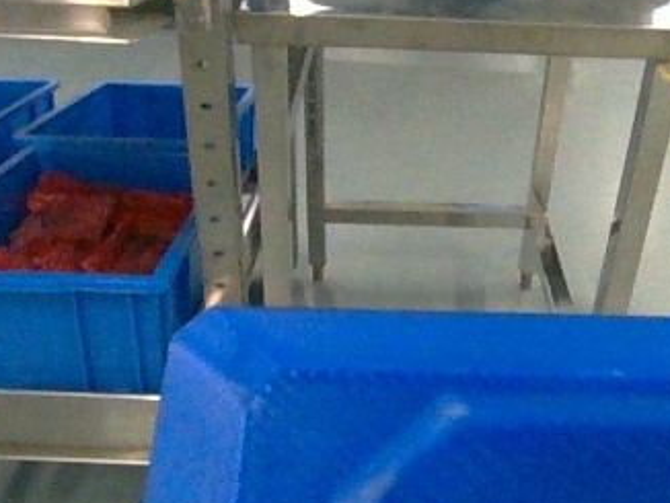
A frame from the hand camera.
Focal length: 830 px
Question: Estimate the distance from the camera to the spot at pixel column 307, row 366.
Answer: 7.7 centimetres

Question: Please compute the straight-line distance between the spot at pixel column 276, row 325 and the spot at pixel column 642, row 397.
Answer: 3.5 centimetres

Question: Out of the spot at pixel column 346, row 460 and the spot at pixel column 15, row 124, which one is the farther away?
Answer: The spot at pixel column 15, row 124

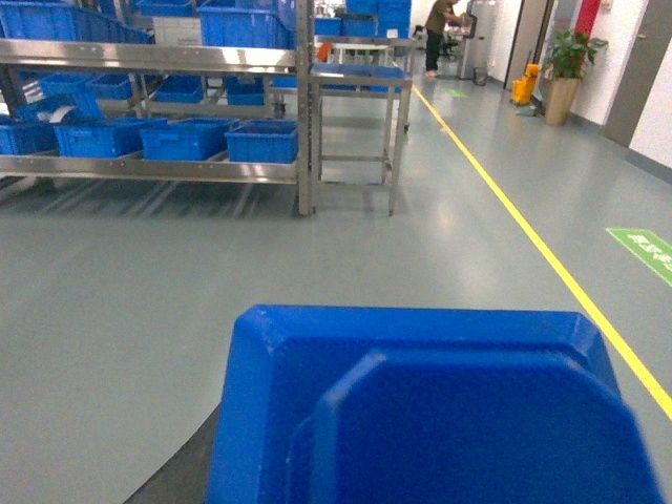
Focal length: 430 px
Question: Estimate the distance from the camera to the spot at pixel column 499, row 333.
Answer: 7.3 centimetres

Question: Please compute the straight-line distance between the spot at pixel column 137, row 133 and the spot at pixel column 30, row 30.
Answer: 65.9 centimetres

Question: Out of the spot at pixel column 30, row 30 and the spot at pixel column 651, row 250, which one is the farther away?
Answer: The spot at pixel column 651, row 250

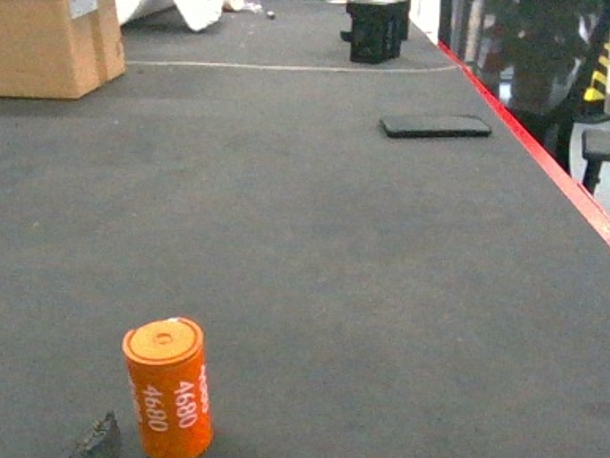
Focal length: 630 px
Question: Estimate the distance from the camera to the spot at pixel column 10, row 365.
Answer: 45.6 centimetres

Question: Please compute the straight-line distance between the spot at pixel column 304, row 247 and the spot at pixel column 218, row 3.
Answer: 162.6 centimetres

Question: Out of the spot at pixel column 218, row 3 and the spot at pixel column 304, row 247, which one is the farther away?
Answer: The spot at pixel column 218, row 3

